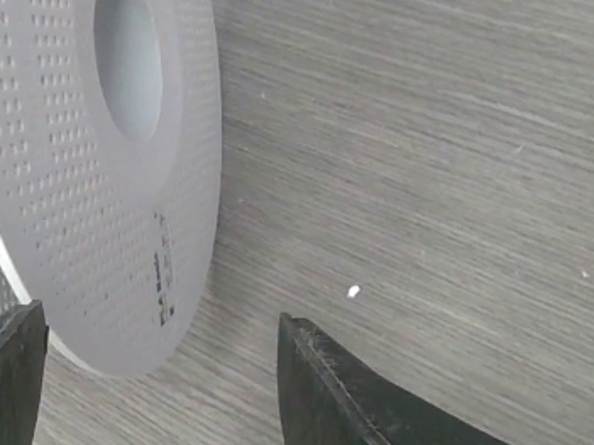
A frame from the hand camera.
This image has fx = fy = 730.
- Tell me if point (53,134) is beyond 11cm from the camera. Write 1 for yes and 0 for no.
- 1
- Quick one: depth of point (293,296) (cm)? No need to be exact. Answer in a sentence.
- Judging by eye, point (293,296) is 30cm from the camera.
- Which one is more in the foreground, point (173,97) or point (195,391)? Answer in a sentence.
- Between point (173,97) and point (195,391), the lens is nearest to point (173,97).
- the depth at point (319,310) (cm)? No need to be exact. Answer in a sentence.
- The camera is separated from point (319,310) by 29cm.
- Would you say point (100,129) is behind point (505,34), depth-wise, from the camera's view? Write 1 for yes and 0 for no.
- 0
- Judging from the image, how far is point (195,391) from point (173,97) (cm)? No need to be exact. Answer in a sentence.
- Point (173,97) lies at a distance from point (195,391) of about 12cm.
